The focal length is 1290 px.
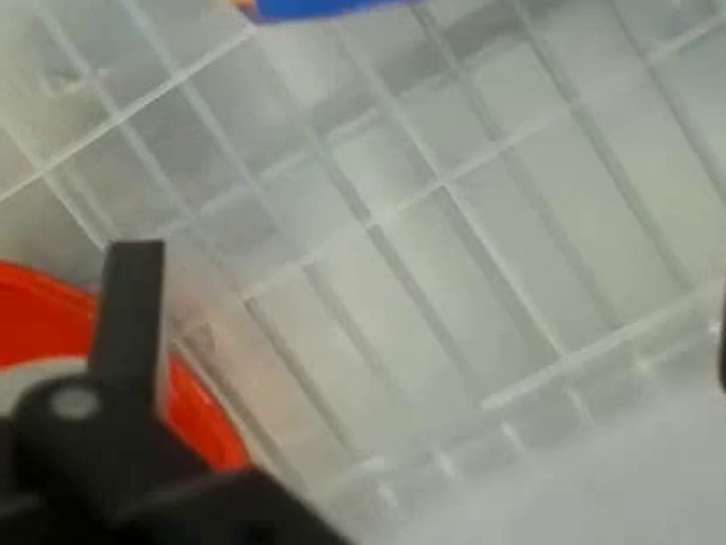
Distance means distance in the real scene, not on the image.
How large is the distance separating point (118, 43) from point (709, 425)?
18.4 cm

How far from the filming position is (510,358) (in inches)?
13.78

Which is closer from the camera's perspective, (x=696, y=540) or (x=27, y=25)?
(x=27, y=25)

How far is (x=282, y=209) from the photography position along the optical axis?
0.334 m

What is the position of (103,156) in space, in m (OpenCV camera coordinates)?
(-0.068, -0.030, 0.330)

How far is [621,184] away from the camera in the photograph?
328 mm

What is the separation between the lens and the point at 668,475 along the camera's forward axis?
363 millimetres

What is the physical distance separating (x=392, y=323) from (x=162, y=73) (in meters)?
0.090

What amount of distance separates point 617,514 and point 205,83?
16.4cm

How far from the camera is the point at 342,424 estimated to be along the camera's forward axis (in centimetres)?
36.2

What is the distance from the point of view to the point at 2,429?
0.112 metres

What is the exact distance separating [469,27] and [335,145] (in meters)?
0.045

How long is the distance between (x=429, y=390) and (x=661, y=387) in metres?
0.060

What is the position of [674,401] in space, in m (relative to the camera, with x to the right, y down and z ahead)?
(0.081, 0.033, 0.353)

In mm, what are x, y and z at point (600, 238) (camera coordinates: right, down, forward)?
(59, -9, 334)

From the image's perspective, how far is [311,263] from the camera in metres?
0.341

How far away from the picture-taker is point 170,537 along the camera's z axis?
3.65 inches

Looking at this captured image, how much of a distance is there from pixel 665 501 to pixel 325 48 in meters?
0.156

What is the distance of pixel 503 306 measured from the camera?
344mm
